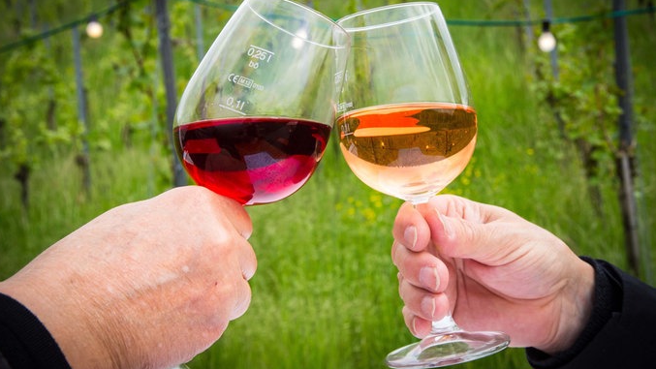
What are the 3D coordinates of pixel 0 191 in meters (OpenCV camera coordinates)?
(-2.23, 0.05, 3.97)

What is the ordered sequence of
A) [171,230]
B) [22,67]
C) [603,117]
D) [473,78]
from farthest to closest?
[22,67] > [473,78] > [603,117] > [171,230]

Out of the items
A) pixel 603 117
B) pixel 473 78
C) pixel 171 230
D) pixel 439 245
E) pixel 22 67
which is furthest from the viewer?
pixel 22 67

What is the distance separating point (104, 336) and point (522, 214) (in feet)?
8.59

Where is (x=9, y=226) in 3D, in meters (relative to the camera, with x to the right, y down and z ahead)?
(-2.06, 0.27, 3.77)

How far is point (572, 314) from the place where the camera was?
1.04 metres

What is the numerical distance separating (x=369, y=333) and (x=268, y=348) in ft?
1.47

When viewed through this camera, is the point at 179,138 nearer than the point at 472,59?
Yes

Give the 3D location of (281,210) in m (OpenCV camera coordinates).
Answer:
(-0.24, 0.14, 3.02)

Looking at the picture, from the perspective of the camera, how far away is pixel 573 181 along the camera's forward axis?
3058mm

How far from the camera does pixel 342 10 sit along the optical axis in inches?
140

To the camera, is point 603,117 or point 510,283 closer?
point 510,283

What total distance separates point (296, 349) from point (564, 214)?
59.6 inches

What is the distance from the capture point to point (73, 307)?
57 cm

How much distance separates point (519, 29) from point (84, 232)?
352 centimetres

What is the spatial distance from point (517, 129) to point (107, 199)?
8.20 ft

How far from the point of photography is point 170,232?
2.11ft

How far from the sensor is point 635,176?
2853 mm

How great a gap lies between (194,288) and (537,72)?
314cm

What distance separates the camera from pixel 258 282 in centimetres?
279

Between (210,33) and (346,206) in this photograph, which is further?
(210,33)

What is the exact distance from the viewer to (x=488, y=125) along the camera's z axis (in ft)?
10.6

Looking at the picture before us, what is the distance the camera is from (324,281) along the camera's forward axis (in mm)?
2770
